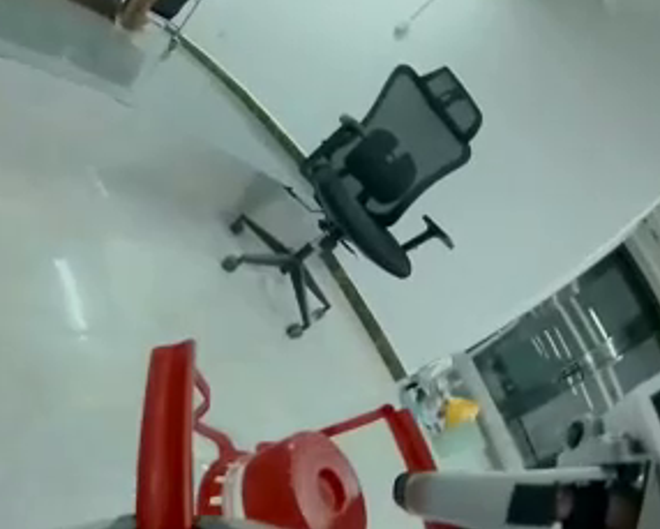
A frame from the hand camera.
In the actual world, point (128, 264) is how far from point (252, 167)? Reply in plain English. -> Roughly 82 cm.
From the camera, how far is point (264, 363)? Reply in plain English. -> I'd say 116 cm.
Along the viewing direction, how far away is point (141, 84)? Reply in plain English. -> Around 131 cm.
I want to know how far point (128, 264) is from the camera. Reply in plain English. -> I'd say 91 cm.
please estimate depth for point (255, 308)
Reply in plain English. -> I'd estimate 135 cm.
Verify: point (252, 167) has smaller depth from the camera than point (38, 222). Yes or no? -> No.
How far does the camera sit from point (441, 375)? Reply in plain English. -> Approximately 272 cm.
